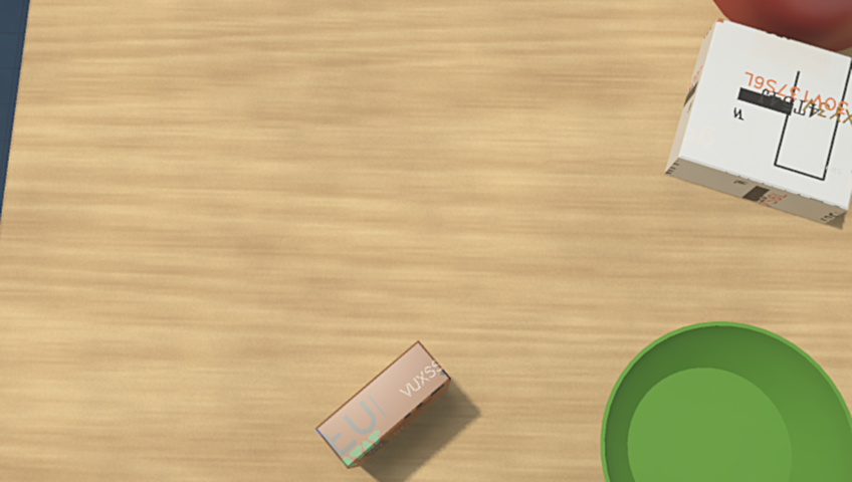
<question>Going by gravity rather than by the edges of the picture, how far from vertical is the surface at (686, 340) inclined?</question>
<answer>28°</answer>
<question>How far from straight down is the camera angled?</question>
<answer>13°</answer>
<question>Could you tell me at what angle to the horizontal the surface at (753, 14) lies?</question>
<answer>90°</answer>
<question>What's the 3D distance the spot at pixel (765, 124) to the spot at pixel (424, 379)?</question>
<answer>17.4 cm</answer>
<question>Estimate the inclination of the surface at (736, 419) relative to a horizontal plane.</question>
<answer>0°</answer>
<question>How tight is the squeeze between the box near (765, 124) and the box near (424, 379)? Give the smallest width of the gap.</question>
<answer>12.7 cm</answer>
